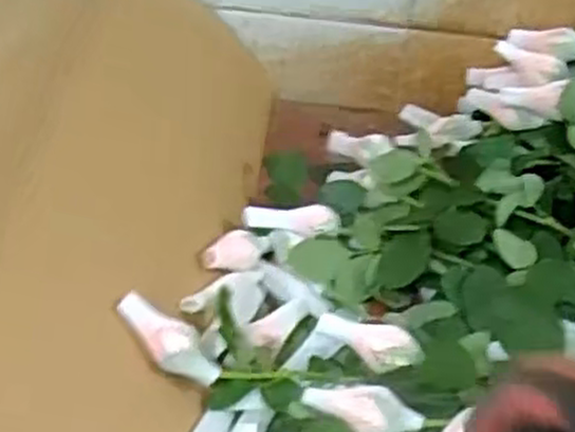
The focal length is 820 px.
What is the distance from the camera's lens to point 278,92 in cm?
89.3

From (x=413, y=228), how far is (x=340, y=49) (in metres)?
0.26

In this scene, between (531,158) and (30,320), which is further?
(531,158)

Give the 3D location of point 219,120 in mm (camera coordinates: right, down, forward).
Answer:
(-64, -89, 766)

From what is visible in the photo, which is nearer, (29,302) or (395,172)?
(29,302)

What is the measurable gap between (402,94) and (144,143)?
31.3 centimetres

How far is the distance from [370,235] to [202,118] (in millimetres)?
187

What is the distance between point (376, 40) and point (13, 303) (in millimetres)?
481

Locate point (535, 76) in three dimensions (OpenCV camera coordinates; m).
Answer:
(0.233, -0.131, 0.776)

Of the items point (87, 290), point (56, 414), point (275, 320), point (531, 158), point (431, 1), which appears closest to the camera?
point (56, 414)

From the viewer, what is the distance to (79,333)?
58.0cm

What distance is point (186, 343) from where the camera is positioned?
562 mm

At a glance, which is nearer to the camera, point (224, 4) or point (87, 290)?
point (87, 290)

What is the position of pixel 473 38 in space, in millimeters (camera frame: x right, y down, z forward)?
(189, -181, 842)

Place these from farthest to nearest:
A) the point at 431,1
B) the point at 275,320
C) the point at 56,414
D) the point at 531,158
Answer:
the point at 431,1 > the point at 531,158 > the point at 275,320 > the point at 56,414

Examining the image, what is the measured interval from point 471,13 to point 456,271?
11.76 inches

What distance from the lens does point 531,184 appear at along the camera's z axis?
28.48 inches

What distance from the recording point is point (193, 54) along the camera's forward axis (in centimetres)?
78.5

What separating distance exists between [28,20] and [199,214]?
263 millimetres

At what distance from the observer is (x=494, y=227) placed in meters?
0.69

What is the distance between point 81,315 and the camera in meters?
0.59

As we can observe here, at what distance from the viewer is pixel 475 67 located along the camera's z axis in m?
0.86

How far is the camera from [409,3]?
821 mm
